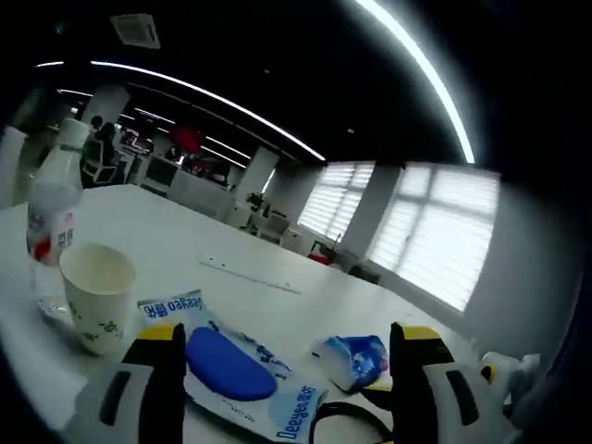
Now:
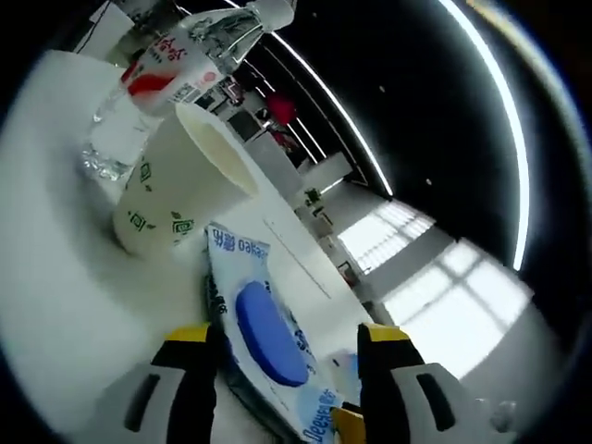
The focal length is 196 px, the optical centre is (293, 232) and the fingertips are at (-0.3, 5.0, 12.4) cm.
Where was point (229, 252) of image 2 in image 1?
[164, 317]
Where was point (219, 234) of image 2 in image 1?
[150, 308]
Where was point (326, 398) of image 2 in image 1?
[305, 394]
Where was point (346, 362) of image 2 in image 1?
[324, 350]
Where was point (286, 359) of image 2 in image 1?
[246, 379]
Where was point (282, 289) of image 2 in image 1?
[232, 318]
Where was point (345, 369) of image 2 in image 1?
[327, 356]
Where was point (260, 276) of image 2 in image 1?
[201, 320]
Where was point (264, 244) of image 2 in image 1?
[194, 292]
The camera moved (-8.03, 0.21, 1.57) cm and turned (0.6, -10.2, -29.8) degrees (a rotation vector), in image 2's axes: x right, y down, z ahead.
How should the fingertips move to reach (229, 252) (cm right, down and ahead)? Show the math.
In image 1: (164, 317)
Lens distortion: too large to triangulate
Depth by eye ≈ 17.6 cm
Right of the camera ≈ -5.9 cm
Down from the camera ≈ 1.9 cm
From the fingertips = (right, down, depth) − fingertips = (-5.9, 1.9, 17.6) − (-0.3, 5.0, 12.4) = (-5.6, -3.1, 5.2) cm
Between the fingers? no
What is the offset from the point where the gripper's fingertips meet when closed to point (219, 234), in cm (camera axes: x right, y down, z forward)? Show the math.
In image 1: (150, 308)
Lens distortion: too large to triangulate
Depth by eye ≈ 17.3 cm
Right of the camera ≈ -6.8 cm
Down from the camera ≈ 0.1 cm
From the fingertips = (right, down, depth) − fingertips = (-6.8, 0.1, 17.3) − (-0.3, 5.0, 12.4) = (-6.5, -4.9, 4.9) cm
Between the fingers? no
